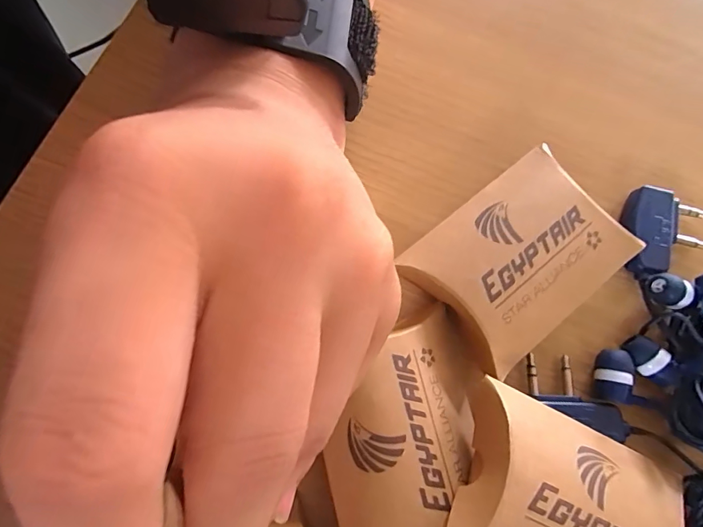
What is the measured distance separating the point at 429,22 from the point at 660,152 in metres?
0.115

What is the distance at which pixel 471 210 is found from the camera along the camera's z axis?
0.543 ft

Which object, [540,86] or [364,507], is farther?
[540,86]

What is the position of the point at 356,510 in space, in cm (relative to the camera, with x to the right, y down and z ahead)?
(0.2, 7.5, 13.2)

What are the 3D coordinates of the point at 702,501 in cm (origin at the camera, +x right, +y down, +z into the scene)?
(11.4, 7.8, 14.8)

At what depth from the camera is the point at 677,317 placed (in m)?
0.163

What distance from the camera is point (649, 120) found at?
7.69 inches

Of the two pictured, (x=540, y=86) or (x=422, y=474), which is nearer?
(x=422, y=474)

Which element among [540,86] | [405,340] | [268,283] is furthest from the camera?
[540,86]

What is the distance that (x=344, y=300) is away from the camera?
0.257ft

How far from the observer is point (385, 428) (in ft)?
0.444

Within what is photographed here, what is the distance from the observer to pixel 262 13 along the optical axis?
93 mm

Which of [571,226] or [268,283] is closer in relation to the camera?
[268,283]

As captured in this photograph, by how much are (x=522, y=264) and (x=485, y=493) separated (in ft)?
0.242

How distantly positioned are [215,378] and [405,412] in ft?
0.282

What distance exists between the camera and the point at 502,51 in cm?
20.0

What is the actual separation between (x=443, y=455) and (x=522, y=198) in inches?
3.70

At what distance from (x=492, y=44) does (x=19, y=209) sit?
212 mm

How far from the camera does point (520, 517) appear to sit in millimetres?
122

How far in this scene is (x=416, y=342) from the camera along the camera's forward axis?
14.7 centimetres

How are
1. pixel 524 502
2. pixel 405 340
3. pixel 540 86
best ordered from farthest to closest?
pixel 540 86 > pixel 405 340 > pixel 524 502

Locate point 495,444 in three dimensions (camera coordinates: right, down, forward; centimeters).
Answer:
(4.3, 5.4, 13.2)

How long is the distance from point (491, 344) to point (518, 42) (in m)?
0.141
